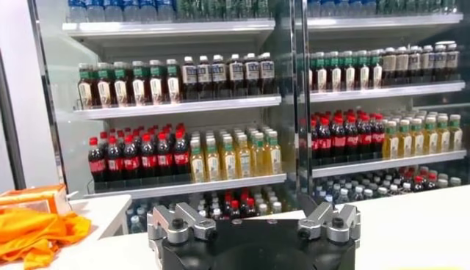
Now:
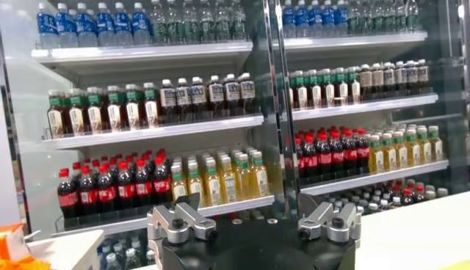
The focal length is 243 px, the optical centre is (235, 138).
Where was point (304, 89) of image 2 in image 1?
[324, 71]
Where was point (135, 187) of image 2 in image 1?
[157, 158]
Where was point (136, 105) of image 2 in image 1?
[159, 80]
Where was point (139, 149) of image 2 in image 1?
[160, 122]
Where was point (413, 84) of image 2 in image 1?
[440, 70]
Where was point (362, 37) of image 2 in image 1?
[391, 17]
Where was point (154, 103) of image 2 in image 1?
[176, 79]
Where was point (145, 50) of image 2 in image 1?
[168, 27]
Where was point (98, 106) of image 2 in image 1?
[123, 80]
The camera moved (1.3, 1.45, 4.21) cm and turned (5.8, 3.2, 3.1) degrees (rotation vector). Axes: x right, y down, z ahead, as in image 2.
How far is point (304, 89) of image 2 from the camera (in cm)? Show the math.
Same point in image 1: (324, 71)
Lens distortion: small
Corrected for the turn = (324, 71) rotated by (-5.8, -3.2, -3.1) degrees = (304, 94)
Parallax in y = 94 − 89 = 5 px, too small to triangulate
Depth ≈ 114.2 cm
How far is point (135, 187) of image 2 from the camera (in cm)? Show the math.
Same point in image 1: (157, 158)
Lens distortion: small
Corrected for the turn = (157, 158) rotated by (-5.8, -3.2, -3.1) degrees = (142, 188)
Parallax in x = 142 − 135 = 7 px, too small to triangulate
Depth ≈ 97.8 cm
